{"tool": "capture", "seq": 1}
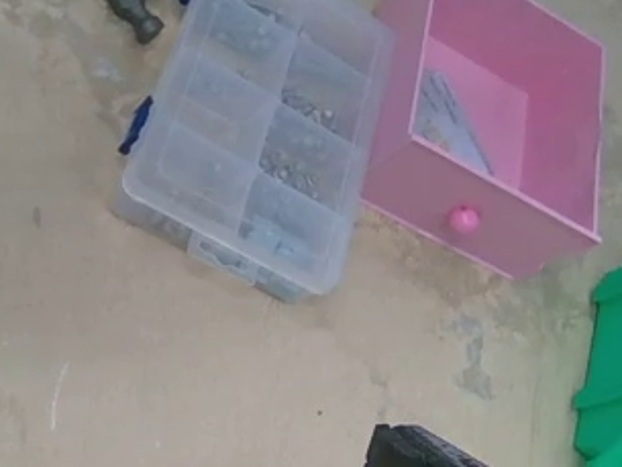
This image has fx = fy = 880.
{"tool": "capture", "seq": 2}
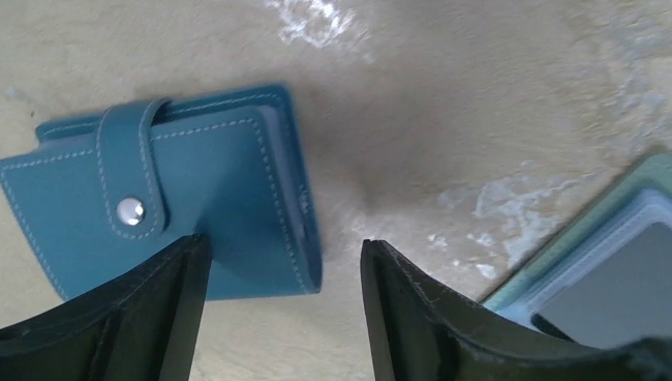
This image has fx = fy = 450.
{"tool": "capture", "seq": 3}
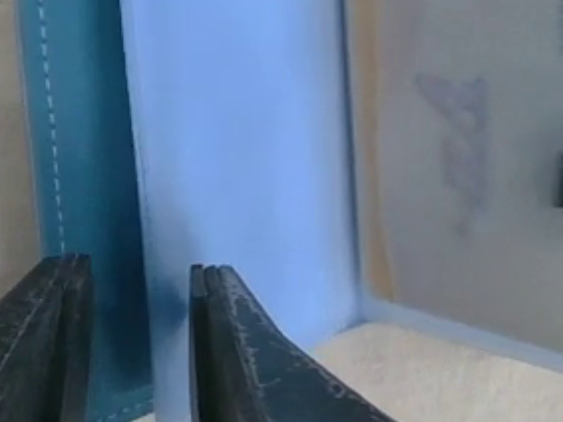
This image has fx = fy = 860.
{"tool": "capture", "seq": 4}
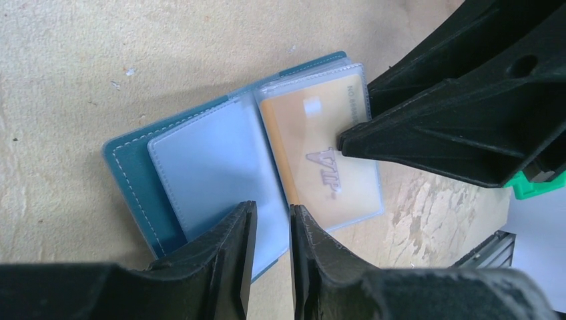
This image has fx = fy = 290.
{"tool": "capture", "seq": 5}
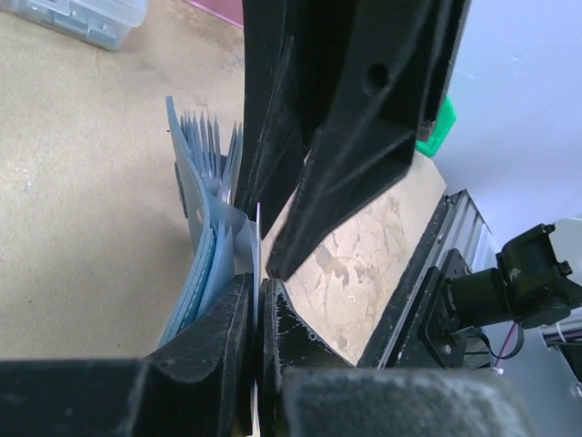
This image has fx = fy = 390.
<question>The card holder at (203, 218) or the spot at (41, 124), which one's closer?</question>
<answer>The card holder at (203, 218)</answer>
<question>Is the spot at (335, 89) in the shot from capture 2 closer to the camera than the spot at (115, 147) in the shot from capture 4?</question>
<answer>No</answer>
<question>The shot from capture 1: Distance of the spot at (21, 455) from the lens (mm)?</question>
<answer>408 millimetres</answer>
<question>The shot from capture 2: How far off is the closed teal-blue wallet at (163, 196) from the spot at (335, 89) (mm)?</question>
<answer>68 millimetres</answer>
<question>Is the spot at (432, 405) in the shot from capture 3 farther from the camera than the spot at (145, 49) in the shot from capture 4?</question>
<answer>Yes</answer>
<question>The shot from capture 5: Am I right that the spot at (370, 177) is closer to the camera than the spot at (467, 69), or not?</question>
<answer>Yes</answer>
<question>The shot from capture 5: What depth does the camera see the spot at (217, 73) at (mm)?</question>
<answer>352 millimetres</answer>
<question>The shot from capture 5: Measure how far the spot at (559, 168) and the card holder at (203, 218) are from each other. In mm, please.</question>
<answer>683 millimetres</answer>
